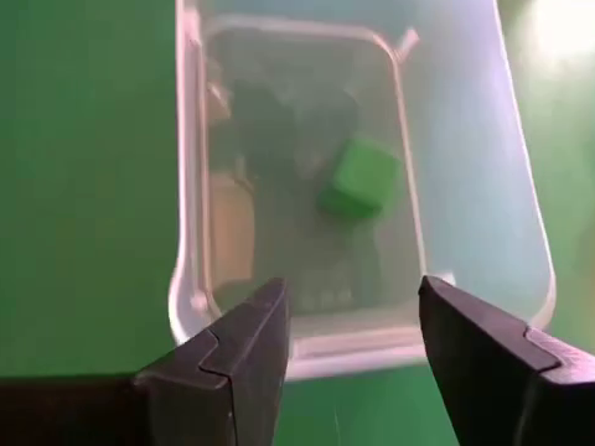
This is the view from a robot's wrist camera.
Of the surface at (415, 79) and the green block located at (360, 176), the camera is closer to the green block located at (360, 176).
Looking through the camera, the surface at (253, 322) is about 78 mm away.
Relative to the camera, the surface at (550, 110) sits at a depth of 267 mm.
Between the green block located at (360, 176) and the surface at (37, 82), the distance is 165 mm.
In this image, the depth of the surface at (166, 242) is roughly 200 mm.
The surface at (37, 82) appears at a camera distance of 206 mm.
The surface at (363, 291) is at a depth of 212 mm.
